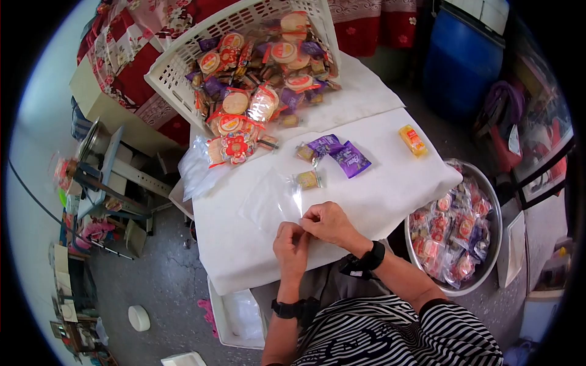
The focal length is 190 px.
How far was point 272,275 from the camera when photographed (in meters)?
0.43

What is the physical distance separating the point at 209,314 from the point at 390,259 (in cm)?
98.1

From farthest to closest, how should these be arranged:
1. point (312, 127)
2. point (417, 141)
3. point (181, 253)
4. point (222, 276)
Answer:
point (181, 253) > point (312, 127) > point (222, 276) > point (417, 141)

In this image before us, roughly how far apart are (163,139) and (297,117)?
81.6cm

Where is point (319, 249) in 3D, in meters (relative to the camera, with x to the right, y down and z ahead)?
(0.060, 0.124, 0.404)

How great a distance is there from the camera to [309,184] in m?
0.42

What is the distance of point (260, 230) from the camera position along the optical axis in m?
0.44

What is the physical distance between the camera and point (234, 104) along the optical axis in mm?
483

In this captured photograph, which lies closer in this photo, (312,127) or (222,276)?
(222,276)

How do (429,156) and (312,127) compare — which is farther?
(312,127)

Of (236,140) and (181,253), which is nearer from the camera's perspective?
(236,140)

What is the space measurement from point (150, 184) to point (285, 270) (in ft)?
2.79

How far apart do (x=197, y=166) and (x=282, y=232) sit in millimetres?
380

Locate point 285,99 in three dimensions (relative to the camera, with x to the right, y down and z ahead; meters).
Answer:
(-0.020, -0.266, 0.485)

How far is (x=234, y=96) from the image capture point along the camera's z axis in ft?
1.60

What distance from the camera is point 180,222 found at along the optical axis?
104.1 cm

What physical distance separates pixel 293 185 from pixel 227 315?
0.66 metres

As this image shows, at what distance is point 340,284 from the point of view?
468 millimetres

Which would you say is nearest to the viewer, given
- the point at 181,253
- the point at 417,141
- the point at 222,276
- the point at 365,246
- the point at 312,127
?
the point at 365,246

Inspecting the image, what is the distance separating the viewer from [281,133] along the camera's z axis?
495 millimetres

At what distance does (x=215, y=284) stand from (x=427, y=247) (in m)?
0.81

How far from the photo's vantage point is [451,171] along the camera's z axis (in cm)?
35.6

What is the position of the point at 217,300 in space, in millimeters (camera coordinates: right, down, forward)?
(-317, 450, 657)
